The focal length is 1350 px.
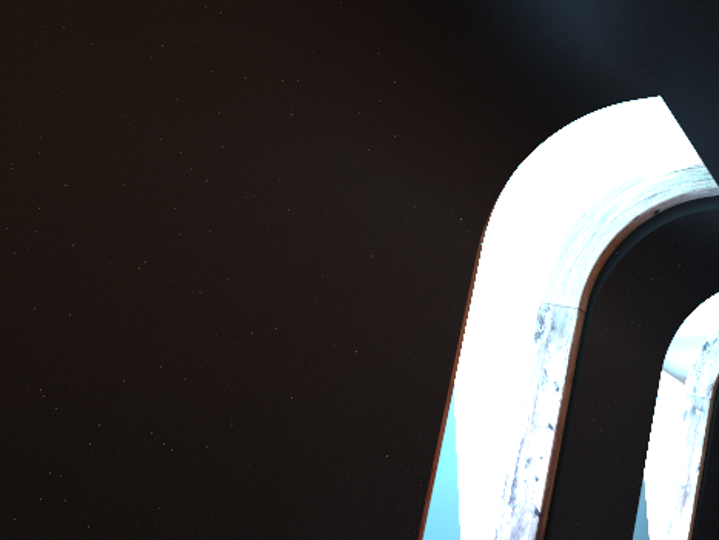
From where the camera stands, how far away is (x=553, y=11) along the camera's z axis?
365 cm

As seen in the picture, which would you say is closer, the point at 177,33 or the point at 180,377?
the point at 177,33

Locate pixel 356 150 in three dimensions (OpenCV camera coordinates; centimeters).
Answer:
(-1, -32, 356)

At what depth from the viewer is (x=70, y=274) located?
258 centimetres

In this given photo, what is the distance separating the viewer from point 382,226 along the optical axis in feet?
12.4

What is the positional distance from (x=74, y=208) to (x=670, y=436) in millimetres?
11891

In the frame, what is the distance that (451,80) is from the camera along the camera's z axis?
3783mm

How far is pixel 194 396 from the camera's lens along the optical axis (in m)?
3.04

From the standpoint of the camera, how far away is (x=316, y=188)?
3.40 m

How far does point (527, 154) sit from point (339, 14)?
4.57 ft

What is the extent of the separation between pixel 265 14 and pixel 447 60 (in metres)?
0.82

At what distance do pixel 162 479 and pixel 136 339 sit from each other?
353 mm

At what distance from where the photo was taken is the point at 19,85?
2.37m

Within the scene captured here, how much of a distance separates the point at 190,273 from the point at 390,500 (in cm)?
143

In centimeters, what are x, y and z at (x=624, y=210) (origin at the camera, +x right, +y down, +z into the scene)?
(113, -26, 571)

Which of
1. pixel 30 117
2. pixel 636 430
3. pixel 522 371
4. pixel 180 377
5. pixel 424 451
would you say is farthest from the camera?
pixel 522 371

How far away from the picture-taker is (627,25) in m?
3.75

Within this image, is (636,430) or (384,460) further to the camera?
(636,430)

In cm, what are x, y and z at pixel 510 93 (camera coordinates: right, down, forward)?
(46, -54, 404)

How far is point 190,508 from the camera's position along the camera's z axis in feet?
10.2

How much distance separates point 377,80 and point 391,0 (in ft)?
0.88

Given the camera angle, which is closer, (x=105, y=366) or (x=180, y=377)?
(x=105, y=366)

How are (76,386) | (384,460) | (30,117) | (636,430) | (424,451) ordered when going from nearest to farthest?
(30,117) → (76,386) → (384,460) → (424,451) → (636,430)
